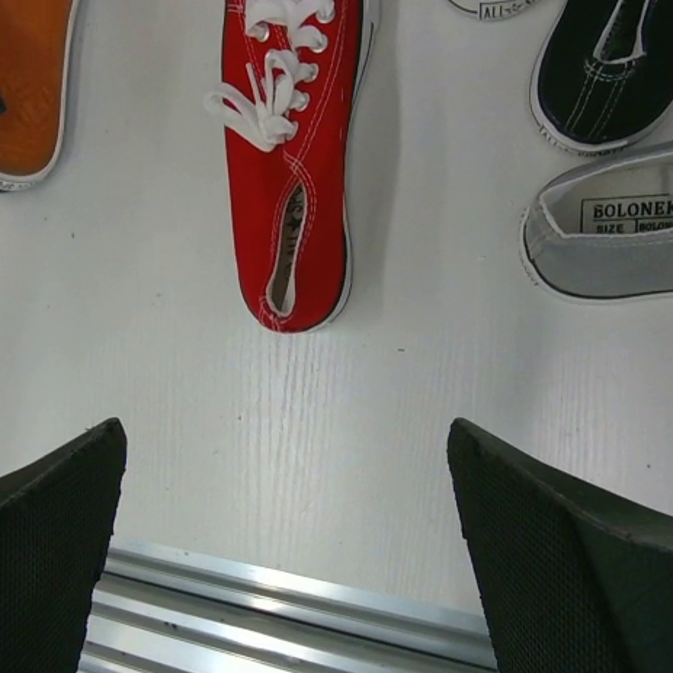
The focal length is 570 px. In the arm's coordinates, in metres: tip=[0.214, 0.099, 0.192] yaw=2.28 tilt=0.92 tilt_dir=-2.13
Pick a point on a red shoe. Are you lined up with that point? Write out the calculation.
Red shoe: at (295, 54)
Going straight down, the gripper lands at: (405, 387)
Gap right in the picture ≈ -0.046 m
Gap up in the picture ≈ 0.174 m
Picture right, in the arm's axes = (cos(yaw), sin(yaw)) = (cos(2.28), sin(2.28)) = (-0.651, 0.759)
Picture up, in the arm's axes = (-sin(yaw), cos(yaw)) = (-0.759, -0.651)
Move = gap right × picture right + gap up × picture up = -0.046 × (-0.651, 0.759) + 0.174 × (-0.759, -0.651) = (-0.102, -0.148) m
Goal = tip + move = (0.214, 0.099) + (-0.102, -0.148) = (0.112, -0.049) m
Length of the move = √((-0.102)² + (-0.148)²) = 0.180 m
Lined up (within 0.02 m)? 0.180 ≥ 0.02, so no
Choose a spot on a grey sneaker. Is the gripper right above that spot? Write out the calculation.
Grey sneaker: at (605, 246)
Going straight down, the gripper lands at: (405, 387)
Gap right in the picture ≈ 0.092 m
Gap up in the picture ≈ 0.062 m
Picture right, in the arm's axes = (cos(yaw), sin(yaw)) = (cos(2.28), sin(2.28)) = (-0.651, 0.759)
Picture up, in the arm's axes = (-sin(yaw), cos(yaw)) = (-0.759, -0.651)
Move = gap right × picture right + gap up × picture up = 0.092 × (-0.651, 0.759) + 0.062 × (-0.759, -0.651) = (-0.107, 0.029) m
Goal = tip + move = (0.214, 0.099) + (-0.107, 0.029) = (0.107, 0.128) m
Length of the move = √((-0.107)² + 0.029²) = 0.111 m
Lined up (within 0.02 m)? 0.111 ≥ 0.02, so no
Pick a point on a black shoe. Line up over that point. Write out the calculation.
Black shoe: at (615, 61)
Going straight down, the gripper lands at: (405, 387)
Gap right in the picture ≈ 0.094 m
Gap up in the picture ≈ 0.128 m
Picture right, in the arm's axes = (cos(yaw), sin(yaw)) = (cos(2.28), sin(2.28)) = (-0.651, 0.759)
Picture up, in the arm's axes = (-sin(yaw), cos(yaw)) = (-0.759, -0.651)
Move = gap right × picture right + gap up × picture up = 0.094 × (-0.651, 0.759) + 0.128 × (-0.759, -0.651) = (-0.158, -0.012) m
Goal = tip + move = (0.214, 0.099) + (-0.158, -0.012) = (0.056, 0.087) m
Length of the move = √((-0.158)² + (-0.012)²) = 0.158 m
Lined up already (within 0.02 m)? 0.158 ≥ 0.02, so no
